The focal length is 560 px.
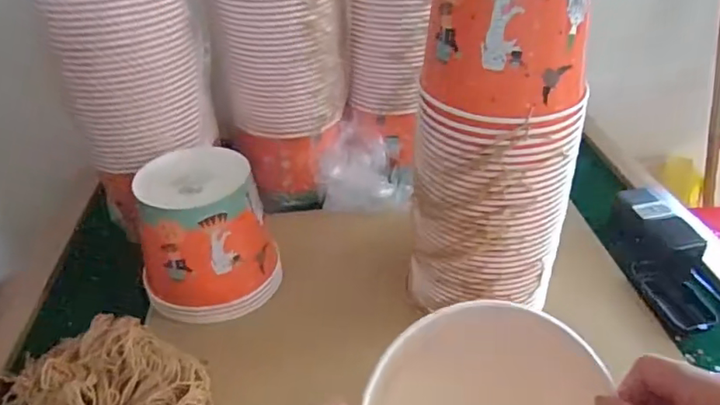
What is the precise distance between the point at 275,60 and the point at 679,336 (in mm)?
583

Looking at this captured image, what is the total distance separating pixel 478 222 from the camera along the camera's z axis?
1.761 feet

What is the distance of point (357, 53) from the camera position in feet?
2.520

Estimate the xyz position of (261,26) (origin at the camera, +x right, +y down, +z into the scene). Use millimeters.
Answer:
(-123, -220, 702)

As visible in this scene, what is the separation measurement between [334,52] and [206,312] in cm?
36.8

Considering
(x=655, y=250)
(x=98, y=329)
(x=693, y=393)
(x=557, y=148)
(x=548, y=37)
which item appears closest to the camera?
(x=693, y=393)

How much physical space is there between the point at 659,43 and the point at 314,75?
2.382 feet

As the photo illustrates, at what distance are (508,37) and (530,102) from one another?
5.8cm

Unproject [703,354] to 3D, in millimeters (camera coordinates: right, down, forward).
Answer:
(376, 167, 608)

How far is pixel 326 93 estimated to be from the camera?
757 millimetres

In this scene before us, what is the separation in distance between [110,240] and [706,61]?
110.0cm

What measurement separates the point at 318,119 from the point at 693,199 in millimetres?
878

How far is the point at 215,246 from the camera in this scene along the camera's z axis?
60.6cm

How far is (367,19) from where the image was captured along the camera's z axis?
2.457 feet

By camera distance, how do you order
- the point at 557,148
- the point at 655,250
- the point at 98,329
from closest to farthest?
the point at 557,148
the point at 98,329
the point at 655,250

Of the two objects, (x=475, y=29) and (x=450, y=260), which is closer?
(x=475, y=29)

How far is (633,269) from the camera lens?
0.703m

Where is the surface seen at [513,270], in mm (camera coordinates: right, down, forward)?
(157, 70, 570)

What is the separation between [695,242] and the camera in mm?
701

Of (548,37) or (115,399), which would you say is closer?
(548,37)

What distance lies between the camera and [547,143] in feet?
1.645

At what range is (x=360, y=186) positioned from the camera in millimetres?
841

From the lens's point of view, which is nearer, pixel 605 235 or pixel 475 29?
pixel 475 29
